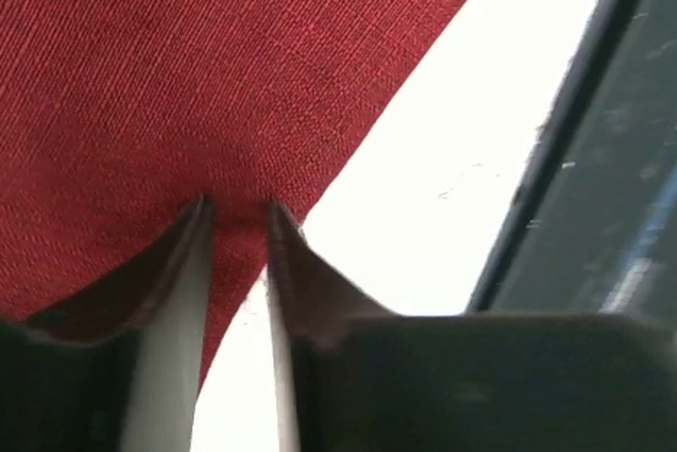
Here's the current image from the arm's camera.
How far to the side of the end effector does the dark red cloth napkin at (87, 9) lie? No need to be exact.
3 cm left
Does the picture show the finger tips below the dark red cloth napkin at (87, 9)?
yes
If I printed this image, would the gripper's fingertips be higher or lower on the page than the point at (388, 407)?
higher
